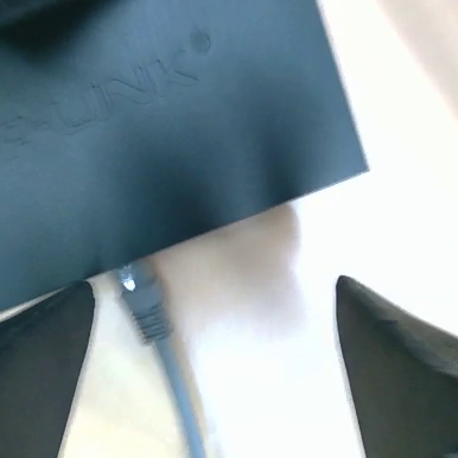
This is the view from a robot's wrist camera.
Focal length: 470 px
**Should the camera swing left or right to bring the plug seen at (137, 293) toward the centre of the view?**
left

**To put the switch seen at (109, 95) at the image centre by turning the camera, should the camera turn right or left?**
left

